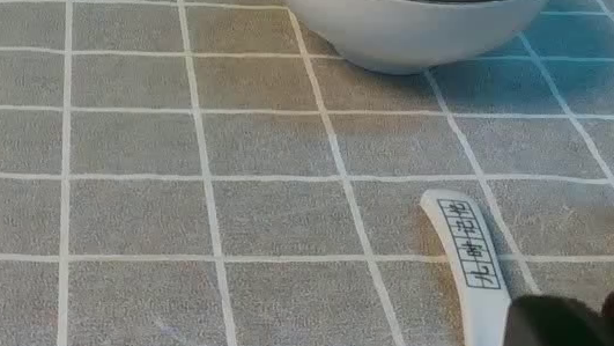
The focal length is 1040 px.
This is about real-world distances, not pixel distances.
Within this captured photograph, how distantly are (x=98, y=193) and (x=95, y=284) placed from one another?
0.041 metres

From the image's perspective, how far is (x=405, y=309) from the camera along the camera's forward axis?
319mm

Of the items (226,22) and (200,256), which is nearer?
(200,256)

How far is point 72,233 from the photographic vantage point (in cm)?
32.1

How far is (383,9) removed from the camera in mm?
368

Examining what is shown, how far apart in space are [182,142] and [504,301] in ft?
0.397

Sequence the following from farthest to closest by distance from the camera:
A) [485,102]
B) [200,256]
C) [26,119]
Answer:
[485,102]
[26,119]
[200,256]

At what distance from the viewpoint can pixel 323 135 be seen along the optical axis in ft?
1.251

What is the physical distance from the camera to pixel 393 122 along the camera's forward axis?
39.4 cm

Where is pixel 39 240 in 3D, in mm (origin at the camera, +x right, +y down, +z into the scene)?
(-82, 21, 316)

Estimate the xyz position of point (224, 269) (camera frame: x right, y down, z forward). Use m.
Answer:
(-0.025, 0.029, 0.321)

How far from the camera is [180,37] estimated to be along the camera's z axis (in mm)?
419

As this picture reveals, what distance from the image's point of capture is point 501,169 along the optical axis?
0.380 meters

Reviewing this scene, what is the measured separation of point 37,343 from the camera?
0.286 m

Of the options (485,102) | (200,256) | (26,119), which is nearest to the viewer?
(200,256)

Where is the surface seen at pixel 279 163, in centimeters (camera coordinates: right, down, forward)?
(-1.0, -0.3, 36.4)

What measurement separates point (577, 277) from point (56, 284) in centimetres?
16.2

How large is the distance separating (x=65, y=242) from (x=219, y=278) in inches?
1.93

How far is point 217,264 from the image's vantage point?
0.321 meters

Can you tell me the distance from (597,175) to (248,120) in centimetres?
12.5

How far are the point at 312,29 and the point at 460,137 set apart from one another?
2.69 inches

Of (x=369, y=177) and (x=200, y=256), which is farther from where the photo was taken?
(x=369, y=177)
